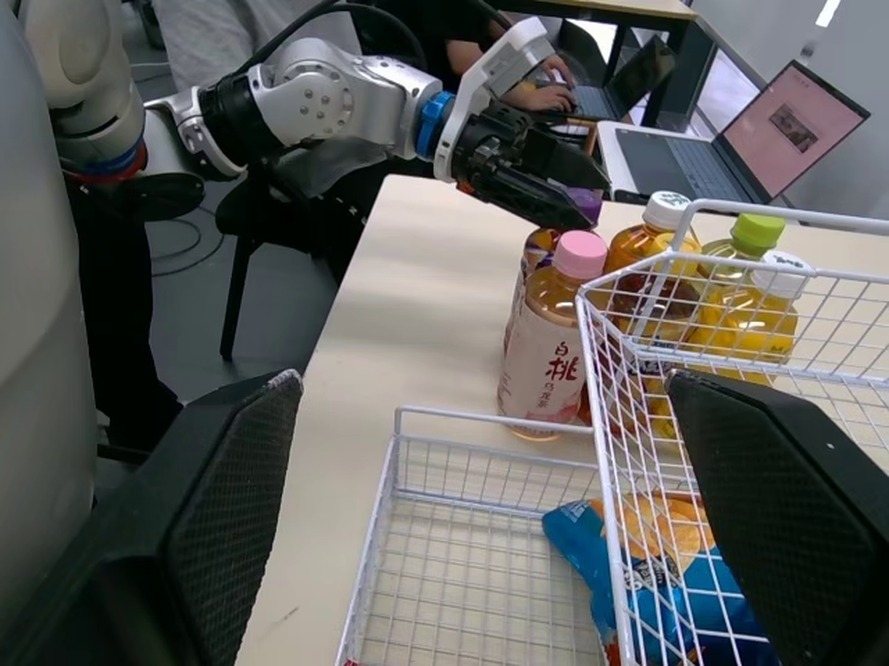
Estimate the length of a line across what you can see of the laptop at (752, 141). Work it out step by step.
Real span ~ 44.8 cm
Edge pixels: (634, 187), (855, 103)
Span in pixels = sqrt((855 - 634)**2 + (187 - 103)**2) = 236 px
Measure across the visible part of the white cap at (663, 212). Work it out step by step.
Real span ~ 2.9 cm
Edge pixels: (657, 228), (673, 192)
Span in pixels = sqrt((673 - 657)**2 + (228 - 192)**2) = 39 px
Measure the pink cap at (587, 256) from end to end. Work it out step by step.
Real span ~ 3.1 cm
Edge pixels: (557, 246), (604, 262)
Span in pixels = sqrt((604 - 557)**2 + (262 - 246)**2) = 50 px
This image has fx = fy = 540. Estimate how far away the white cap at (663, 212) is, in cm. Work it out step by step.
Distance = focal length * real span / span in pixels = 540 * 2.9 / 39 = 40.2 cm
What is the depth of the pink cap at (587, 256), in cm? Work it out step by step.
Distance = focal length * real span / span in pixels = 540 * 3.1 / 50 = 33.5 cm
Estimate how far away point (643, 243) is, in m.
0.401
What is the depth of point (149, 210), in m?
0.412
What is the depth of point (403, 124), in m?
0.401
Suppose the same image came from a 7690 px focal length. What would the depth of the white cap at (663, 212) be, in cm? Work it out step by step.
Distance = focal length * real span / span in pixels = 7690 * 2.9 / 39 = 571.8 cm
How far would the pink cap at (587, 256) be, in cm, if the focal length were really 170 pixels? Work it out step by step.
Distance = focal length * real span / span in pixels = 170 * 3.1 / 50 = 10.5 cm
